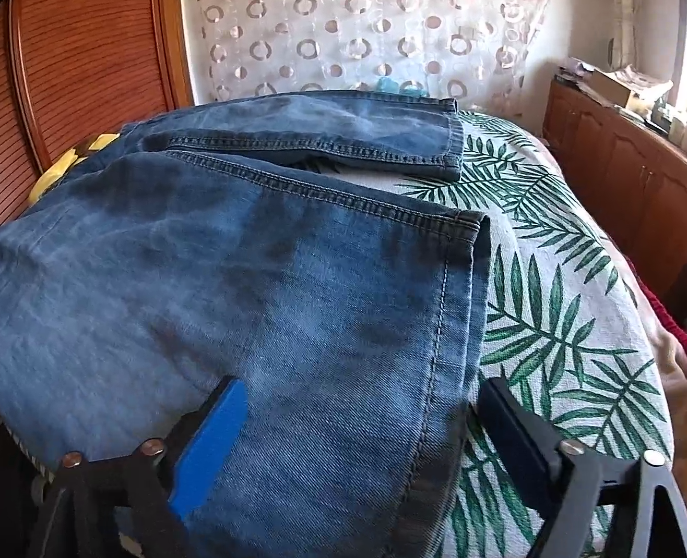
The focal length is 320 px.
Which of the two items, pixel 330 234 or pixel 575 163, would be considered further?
pixel 575 163

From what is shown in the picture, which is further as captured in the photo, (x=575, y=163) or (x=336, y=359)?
(x=575, y=163)

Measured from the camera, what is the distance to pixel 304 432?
8.8 centimetres

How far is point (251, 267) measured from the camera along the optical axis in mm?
136

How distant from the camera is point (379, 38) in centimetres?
159.6

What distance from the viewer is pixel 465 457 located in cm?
7.8

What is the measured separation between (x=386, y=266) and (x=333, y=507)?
9.0 centimetres

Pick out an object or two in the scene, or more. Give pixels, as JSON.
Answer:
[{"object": "bed", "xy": [564, 303]}]

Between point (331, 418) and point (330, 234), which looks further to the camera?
point (330, 234)

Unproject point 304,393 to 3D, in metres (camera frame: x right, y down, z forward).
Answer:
(-0.013, 0.036, 0.097)

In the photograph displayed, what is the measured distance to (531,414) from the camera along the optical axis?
68mm

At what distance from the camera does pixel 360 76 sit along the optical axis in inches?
70.27

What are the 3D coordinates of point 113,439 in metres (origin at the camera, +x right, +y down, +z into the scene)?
(-0.084, 0.055, 0.085)

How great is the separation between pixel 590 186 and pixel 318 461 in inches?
69.16

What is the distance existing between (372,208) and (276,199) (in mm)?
49

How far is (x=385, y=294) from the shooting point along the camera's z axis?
4.79 inches

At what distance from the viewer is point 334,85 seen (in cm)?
184.2

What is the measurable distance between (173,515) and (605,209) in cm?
166.6
